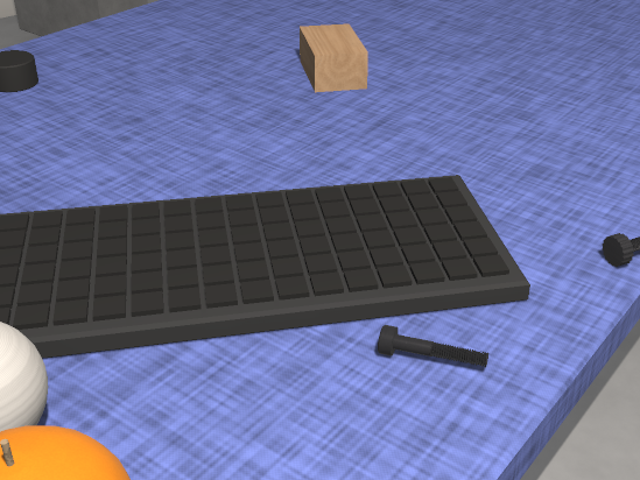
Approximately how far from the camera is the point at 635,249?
0.518m

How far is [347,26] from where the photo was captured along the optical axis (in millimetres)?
783

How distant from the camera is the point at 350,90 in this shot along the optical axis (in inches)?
29.26

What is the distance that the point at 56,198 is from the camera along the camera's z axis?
0.589m

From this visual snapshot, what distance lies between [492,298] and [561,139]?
0.232 metres

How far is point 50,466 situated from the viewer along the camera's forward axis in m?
0.301

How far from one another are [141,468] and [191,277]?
0.122 m

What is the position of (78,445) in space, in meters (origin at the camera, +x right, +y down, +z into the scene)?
(-0.084, 0.072, 0.314)

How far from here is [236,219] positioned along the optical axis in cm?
53.3

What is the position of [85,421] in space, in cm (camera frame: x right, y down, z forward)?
(-10.8, 8.4, 41.5)

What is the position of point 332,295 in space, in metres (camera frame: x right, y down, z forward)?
(0.007, 0.030, 0.472)

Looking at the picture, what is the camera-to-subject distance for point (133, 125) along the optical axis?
684 millimetres

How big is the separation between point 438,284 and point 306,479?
0.144m

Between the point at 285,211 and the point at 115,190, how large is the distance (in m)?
0.129

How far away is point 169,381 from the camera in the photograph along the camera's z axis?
17.21 inches

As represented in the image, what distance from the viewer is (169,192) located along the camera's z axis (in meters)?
0.595
